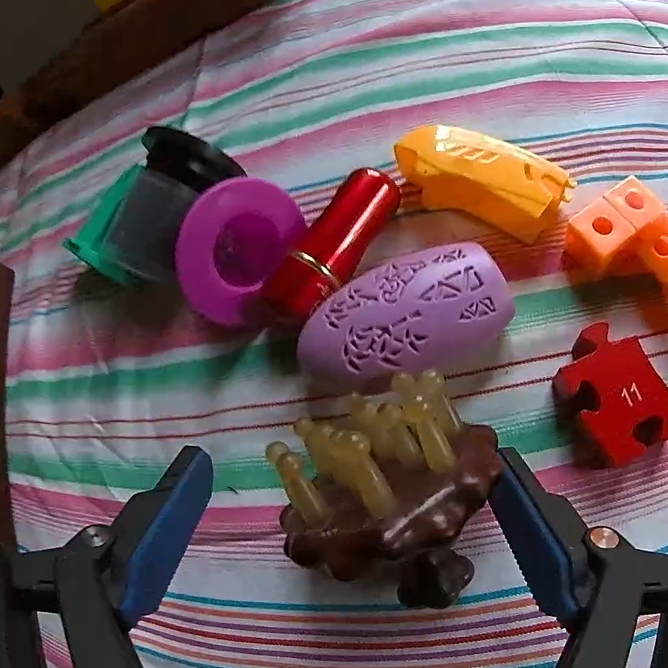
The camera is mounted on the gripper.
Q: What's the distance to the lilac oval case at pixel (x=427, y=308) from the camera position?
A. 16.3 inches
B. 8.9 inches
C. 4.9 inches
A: C.
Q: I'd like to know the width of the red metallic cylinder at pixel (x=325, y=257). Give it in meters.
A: 0.023 meters
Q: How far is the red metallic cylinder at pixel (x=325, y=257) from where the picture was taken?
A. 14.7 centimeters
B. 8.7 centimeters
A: A.
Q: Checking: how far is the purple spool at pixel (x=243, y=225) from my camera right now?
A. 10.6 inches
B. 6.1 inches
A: B.
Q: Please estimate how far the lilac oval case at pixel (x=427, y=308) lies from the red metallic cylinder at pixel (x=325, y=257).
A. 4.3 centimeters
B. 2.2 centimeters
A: A.
